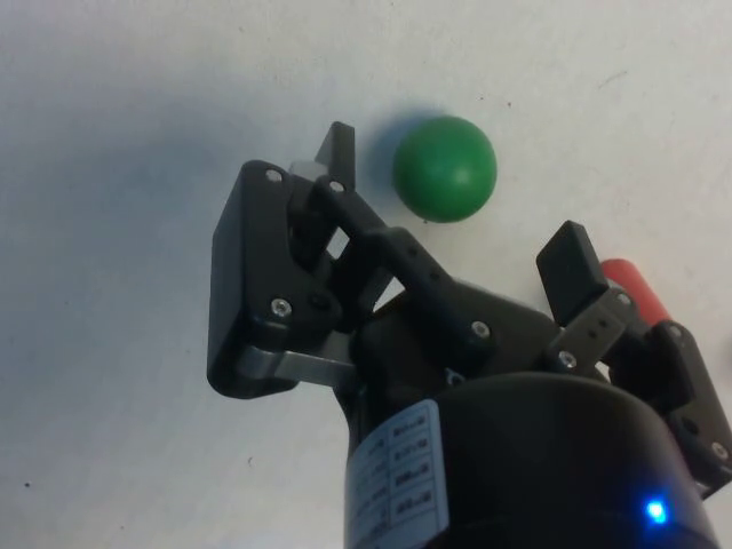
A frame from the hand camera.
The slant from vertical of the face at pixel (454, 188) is 82°.
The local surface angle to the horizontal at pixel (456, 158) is 34°.
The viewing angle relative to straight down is 36°.
